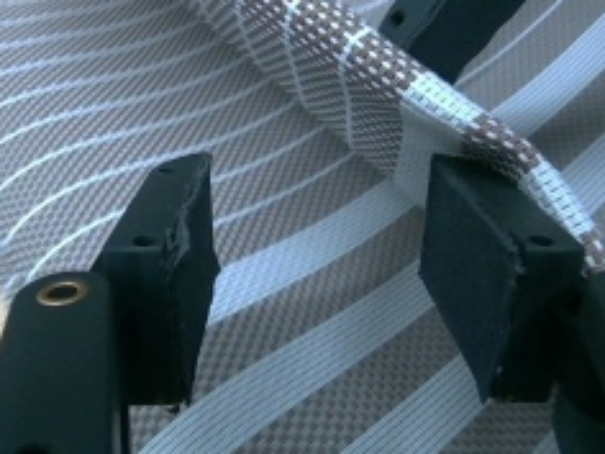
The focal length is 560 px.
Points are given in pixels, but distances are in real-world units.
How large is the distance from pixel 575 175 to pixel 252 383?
10.1cm

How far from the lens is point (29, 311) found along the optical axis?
0.07m

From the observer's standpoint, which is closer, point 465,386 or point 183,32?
point 465,386

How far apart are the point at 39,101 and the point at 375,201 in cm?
10.2

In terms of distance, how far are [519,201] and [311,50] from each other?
0.144 ft

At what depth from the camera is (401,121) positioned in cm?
9.7

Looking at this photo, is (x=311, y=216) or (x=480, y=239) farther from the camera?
(x=311, y=216)

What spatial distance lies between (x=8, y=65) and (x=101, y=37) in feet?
0.11

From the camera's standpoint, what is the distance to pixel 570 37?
0.16 metres

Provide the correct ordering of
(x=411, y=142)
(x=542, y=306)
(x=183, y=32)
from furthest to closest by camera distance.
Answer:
(x=183, y=32), (x=411, y=142), (x=542, y=306)

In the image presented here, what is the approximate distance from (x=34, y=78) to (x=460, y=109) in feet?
0.45

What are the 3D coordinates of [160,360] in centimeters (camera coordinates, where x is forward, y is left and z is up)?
(8.3, 2.1, -2.0)

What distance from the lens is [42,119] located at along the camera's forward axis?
0.513 ft

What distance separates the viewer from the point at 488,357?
0.08m

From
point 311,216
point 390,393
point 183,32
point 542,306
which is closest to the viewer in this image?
point 542,306

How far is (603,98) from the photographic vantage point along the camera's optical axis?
6.11 inches

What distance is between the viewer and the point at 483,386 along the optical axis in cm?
8.3

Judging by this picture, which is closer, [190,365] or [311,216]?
[190,365]

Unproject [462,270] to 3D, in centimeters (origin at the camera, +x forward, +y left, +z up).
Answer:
(8.9, -2.5, -0.7)

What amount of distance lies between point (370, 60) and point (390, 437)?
76mm

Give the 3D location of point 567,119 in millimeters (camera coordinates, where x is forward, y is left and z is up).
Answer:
(155, -73, 30)

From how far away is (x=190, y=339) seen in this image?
90 mm

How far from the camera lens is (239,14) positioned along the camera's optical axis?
10.7 centimetres
